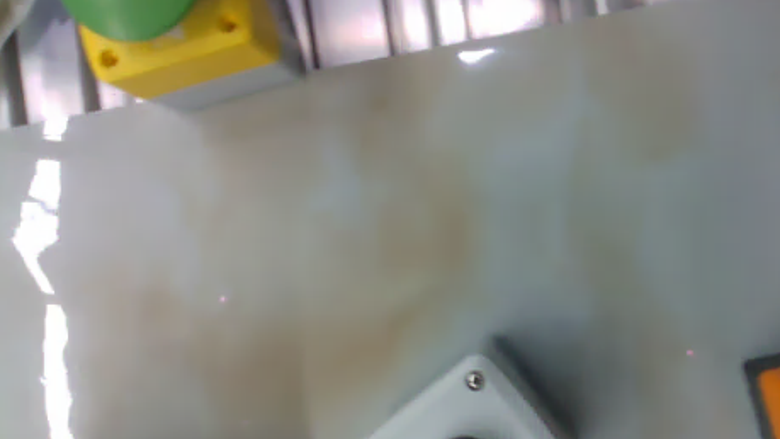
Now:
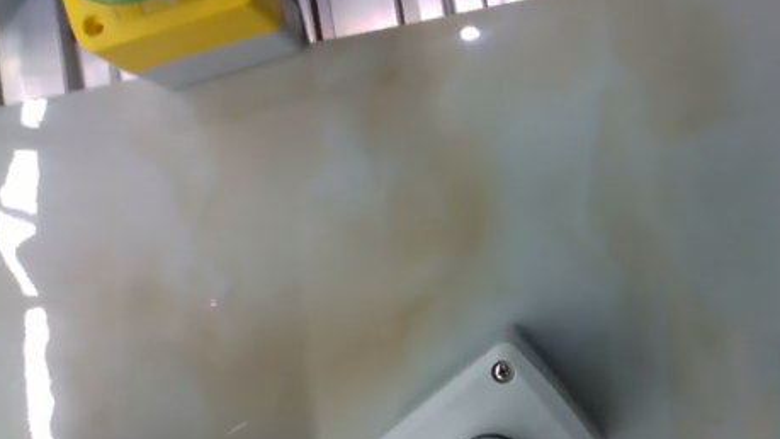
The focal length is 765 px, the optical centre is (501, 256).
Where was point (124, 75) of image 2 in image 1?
[137, 99]
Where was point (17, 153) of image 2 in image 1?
[40, 167]
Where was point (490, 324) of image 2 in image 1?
[470, 334]
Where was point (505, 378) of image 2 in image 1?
[478, 386]
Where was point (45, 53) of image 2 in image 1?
[65, 75]
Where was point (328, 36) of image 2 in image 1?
[325, 65]
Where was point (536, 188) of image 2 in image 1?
[515, 208]
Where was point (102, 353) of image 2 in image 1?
[115, 354]
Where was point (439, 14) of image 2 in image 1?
[426, 46]
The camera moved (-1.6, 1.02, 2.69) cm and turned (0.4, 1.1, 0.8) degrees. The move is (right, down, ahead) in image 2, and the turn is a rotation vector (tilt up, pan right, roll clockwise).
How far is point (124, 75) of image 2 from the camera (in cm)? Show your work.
In image 1: (137, 99)
Lens distortion: small
Corrected for the turn = (137, 99) rotated by (-0.4, -1.1, -0.8) degrees = (117, 108)
Disparity in y = 108 - 75 = 33 px
Pixels from centre = 108 - 256 = -148 px
Depth = (focal length * move down - pixels from centre * move ahead) / disparity = (765 * 1.02 - (-148) * 2.69) / 33 = (780.3 - (-398.12)) / 33 = 1178.42 / 33 = 35.7 cm
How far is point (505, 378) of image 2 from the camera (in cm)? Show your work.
In image 1: (478, 386)
Lens distortion: small
Corrected for the turn = (478, 386) rotated by (-0.4, -1.1, -0.8) degrees = (465, 392)
Disparity in x = 465 - 505 = -40 px
Pixels from centre = 465 - 501 = -36 px
Depth = (focal length * move right - pixels from centre * move ahead) / disparity = (765 * (-1.6) - (-36) * 2.69) / (-40) = (-1224 - (-96.84)) / (-40) = -1127.16 / (-40) = 28.2 cm
